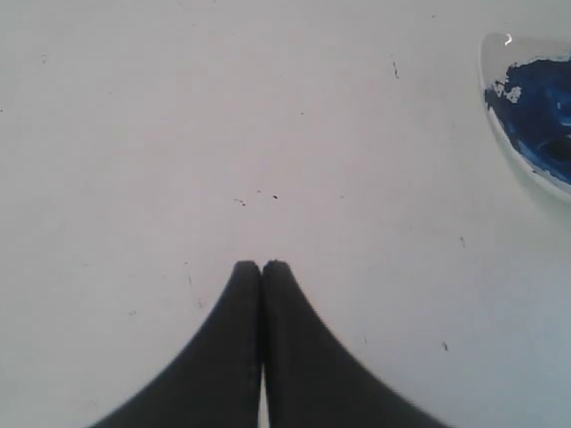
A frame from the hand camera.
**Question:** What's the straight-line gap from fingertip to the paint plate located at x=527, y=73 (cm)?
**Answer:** About 40.7 cm straight-line.

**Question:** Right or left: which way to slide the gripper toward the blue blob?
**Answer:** Pretty sure it's right.

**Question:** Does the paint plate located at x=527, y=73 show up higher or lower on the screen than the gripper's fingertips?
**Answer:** In the shot, the paint plate located at x=527, y=73 appears higher than the gripper's fingertips.

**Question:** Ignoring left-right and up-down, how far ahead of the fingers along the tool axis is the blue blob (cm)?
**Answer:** Around 26.7 cm forward.

